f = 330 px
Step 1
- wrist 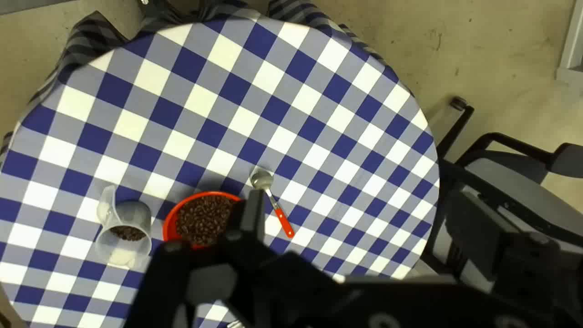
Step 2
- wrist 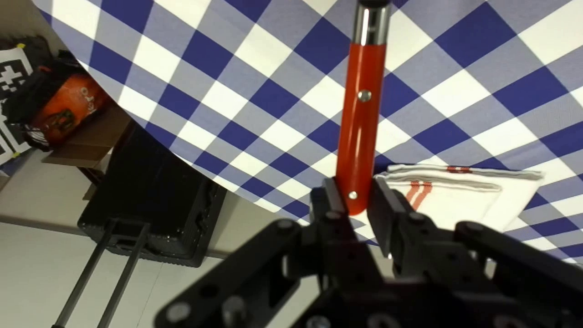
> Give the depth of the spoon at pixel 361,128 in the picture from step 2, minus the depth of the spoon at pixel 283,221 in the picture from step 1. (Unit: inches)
-21.0 inches
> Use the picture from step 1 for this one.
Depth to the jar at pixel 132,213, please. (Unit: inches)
22.4 inches
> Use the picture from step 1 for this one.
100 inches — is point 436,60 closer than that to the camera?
yes
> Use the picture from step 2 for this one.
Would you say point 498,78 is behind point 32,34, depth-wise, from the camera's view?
no
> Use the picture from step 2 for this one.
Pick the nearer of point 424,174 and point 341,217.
point 341,217
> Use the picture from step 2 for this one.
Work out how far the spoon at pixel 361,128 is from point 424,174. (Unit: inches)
10.5 inches
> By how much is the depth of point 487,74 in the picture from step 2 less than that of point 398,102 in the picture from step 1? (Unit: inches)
14.2 inches
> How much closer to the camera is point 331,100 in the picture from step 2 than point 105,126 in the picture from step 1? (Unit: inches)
7.5 inches
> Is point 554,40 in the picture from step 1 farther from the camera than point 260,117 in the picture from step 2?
yes
